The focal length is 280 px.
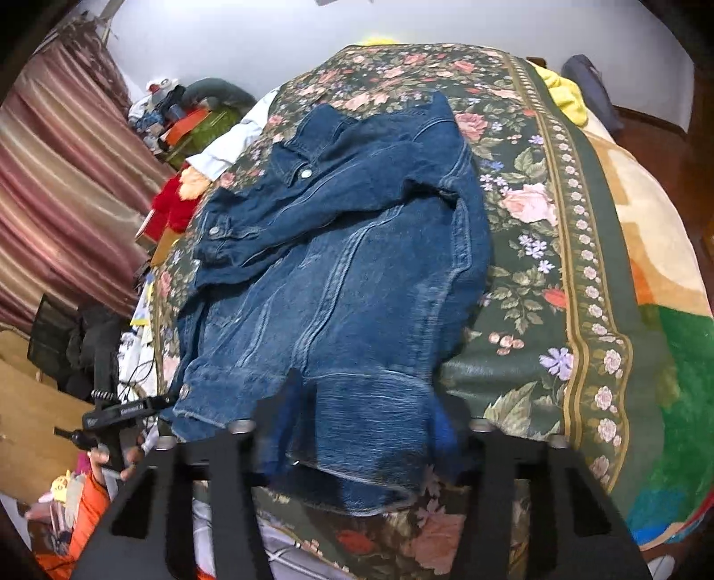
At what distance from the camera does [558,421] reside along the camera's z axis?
9.4cm

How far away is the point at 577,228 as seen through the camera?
17.4 centimetres

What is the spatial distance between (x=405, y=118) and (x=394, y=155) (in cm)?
13.0

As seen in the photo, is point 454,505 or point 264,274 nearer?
point 454,505

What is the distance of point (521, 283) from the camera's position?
15.9 centimetres

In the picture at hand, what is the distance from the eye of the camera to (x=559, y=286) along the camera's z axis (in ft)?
0.49

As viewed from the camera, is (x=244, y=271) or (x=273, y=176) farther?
(x=273, y=176)

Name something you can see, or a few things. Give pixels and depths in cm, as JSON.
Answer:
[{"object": "floral bedspread", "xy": [557, 249], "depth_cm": 17.2}, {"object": "red plush toy", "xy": [174, 205], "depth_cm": 61.1}]

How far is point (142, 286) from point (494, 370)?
4.863 ft

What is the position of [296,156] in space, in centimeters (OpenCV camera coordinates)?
(-11.7, -26.9, 45.2)

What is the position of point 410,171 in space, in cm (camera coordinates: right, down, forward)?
(5.0, -12.8, 24.5)

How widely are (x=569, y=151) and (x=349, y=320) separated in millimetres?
295

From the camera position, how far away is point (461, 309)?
13.9cm

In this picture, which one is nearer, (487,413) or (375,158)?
(487,413)

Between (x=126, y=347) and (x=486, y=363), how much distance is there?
3.512 ft

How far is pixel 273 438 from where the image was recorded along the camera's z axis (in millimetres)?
76

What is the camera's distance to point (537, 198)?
0.692 ft

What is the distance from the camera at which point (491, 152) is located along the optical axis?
0.863ft
